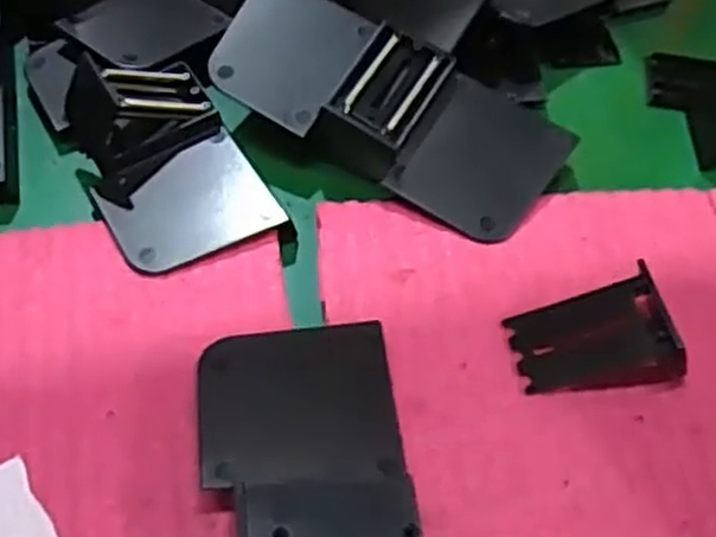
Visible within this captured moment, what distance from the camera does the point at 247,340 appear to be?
1.088 feet

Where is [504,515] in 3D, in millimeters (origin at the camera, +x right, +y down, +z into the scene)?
(49, 86, 327)

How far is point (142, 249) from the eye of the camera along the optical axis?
1.230 ft

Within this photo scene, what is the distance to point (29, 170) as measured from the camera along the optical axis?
0.411 m

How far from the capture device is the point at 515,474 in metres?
0.336

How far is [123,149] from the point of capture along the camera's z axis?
395mm

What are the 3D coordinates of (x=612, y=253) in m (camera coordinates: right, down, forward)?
(0.105, -0.007, 0.399)

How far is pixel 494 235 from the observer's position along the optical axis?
1.318ft

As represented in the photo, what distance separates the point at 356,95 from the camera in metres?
0.400

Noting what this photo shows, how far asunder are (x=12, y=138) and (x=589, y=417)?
0.922ft

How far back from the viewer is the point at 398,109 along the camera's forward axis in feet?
1.332

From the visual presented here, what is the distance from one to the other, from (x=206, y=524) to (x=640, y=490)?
0.155m

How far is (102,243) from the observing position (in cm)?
37.6

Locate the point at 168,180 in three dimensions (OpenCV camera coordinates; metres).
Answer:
(-0.086, -0.040, 0.393)

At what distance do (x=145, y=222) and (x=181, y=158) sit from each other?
3.7 centimetres

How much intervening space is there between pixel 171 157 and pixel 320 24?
95mm

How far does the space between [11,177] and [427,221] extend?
0.190m

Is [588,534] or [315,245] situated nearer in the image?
[588,534]

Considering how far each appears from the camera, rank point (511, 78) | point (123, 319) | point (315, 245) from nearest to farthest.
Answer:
point (123, 319), point (315, 245), point (511, 78)

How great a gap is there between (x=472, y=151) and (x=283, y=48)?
99 mm

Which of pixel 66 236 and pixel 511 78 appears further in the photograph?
pixel 511 78

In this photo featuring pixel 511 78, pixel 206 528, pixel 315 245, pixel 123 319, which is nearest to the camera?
pixel 206 528

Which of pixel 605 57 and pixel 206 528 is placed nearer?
pixel 206 528
